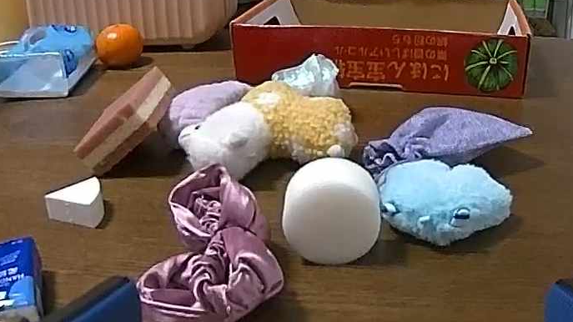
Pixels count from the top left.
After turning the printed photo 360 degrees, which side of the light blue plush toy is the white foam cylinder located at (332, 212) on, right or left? left
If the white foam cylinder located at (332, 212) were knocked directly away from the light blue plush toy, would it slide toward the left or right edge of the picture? left
